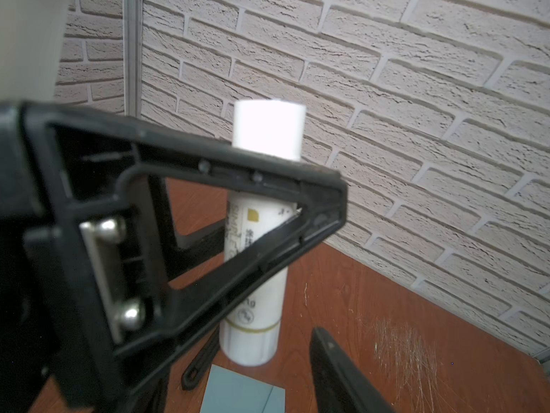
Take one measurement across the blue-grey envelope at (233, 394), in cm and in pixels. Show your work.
Physical size ≈ 11.3 cm
Opposite edges: (204, 394), (285, 394)
Size in pixels = 285 - 204 = 81 px
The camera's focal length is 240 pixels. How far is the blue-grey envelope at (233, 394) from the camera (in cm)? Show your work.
Depth = focal length * physical size / size in pixels = 240 * 11.3 / 81 = 33.5 cm
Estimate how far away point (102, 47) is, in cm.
61.0
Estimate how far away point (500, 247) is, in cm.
49.6
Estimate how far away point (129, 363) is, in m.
0.061
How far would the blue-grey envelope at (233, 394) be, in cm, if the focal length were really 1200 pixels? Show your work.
Depth = focal length * physical size / size in pixels = 1200 * 11.3 / 81 = 167.4 cm
